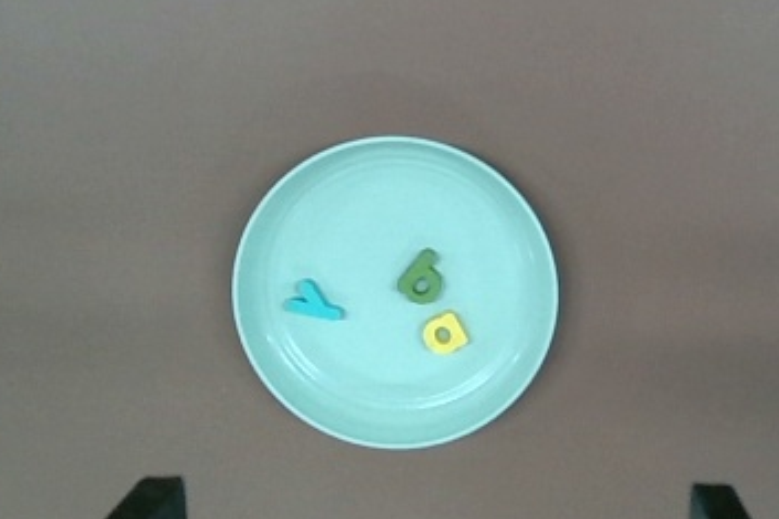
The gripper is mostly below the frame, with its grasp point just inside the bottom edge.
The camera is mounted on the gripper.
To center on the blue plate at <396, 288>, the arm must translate left.
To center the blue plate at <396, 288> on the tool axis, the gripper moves 5.3 cm to the left and 4.5 cm down.
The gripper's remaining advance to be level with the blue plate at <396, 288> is 37.5 cm.
